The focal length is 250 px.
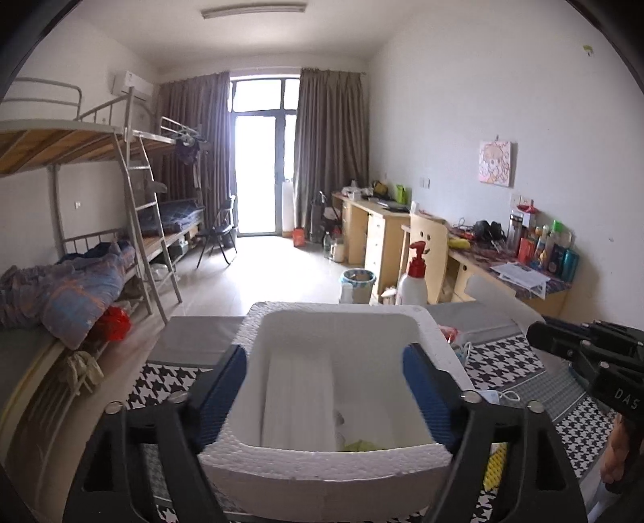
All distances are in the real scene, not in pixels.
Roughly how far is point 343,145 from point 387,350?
12.385ft

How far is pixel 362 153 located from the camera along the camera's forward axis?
341.5 cm

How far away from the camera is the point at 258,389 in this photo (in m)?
0.191

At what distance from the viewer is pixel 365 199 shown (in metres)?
2.809

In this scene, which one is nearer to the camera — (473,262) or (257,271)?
(473,262)

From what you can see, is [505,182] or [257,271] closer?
[505,182]

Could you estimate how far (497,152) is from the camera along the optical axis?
3.767 feet

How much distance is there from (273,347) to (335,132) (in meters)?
3.795

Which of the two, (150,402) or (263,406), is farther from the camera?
(150,402)

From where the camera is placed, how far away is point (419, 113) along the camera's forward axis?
193.8 cm

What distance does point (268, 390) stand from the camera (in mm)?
212

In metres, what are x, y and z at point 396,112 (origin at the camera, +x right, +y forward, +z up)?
(0.858, 2.370, 1.995)

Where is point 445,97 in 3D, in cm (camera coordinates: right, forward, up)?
(103.3, 149.4, 156.0)

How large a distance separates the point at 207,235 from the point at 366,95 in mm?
3156

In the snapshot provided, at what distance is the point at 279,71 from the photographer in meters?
2.727

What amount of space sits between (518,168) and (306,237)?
2903 millimetres

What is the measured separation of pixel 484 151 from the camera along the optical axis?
49.70 inches
